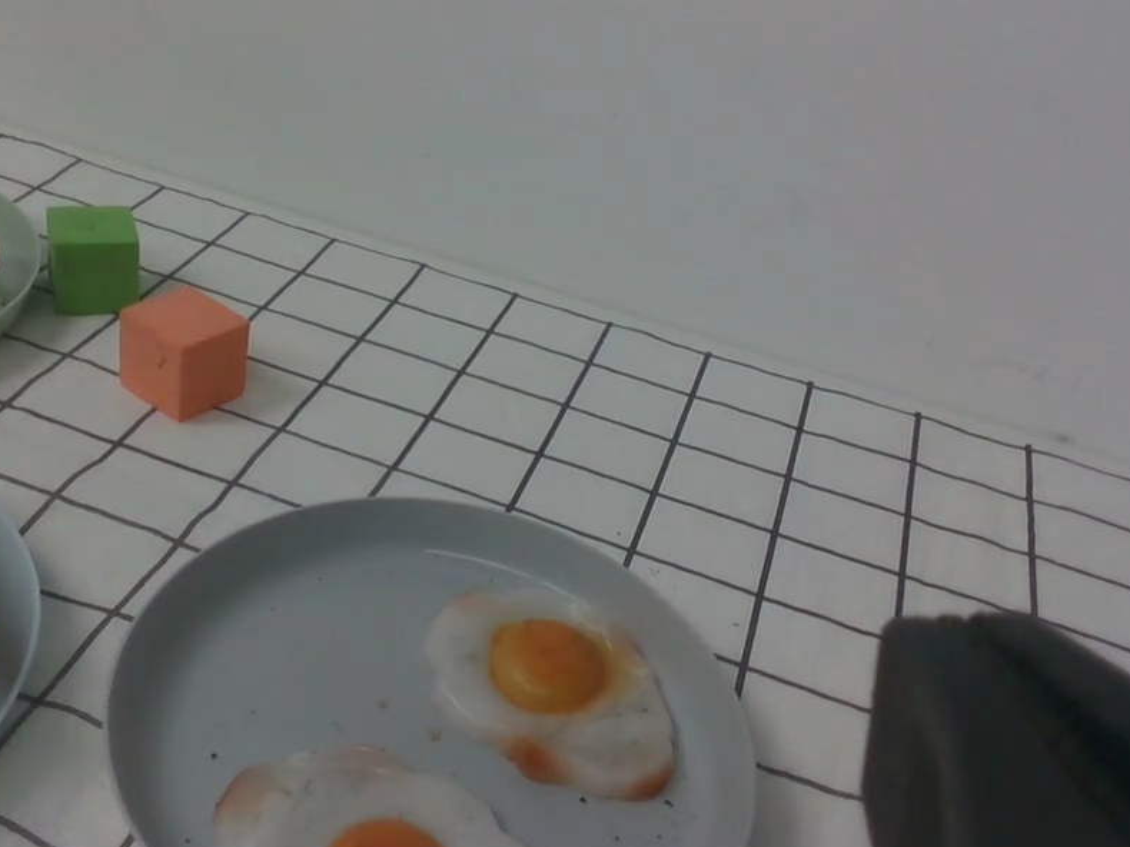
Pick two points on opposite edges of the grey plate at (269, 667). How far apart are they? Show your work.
Real span ≈ 18.8 cm
Edges: (110, 695), (733, 695)
Span in pixels = 733 - 110 = 623 px
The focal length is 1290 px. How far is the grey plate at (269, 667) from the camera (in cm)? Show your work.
Depth = focal length · real span / span in pixels = 1290 · 18.8 / 623 = 38.9 cm
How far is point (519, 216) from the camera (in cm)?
62.0
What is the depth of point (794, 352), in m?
0.603
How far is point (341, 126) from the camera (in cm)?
63.1
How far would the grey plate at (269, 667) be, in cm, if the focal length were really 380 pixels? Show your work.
Depth = focal length · real span / span in pixels = 380 · 18.8 / 623 = 11.5 cm
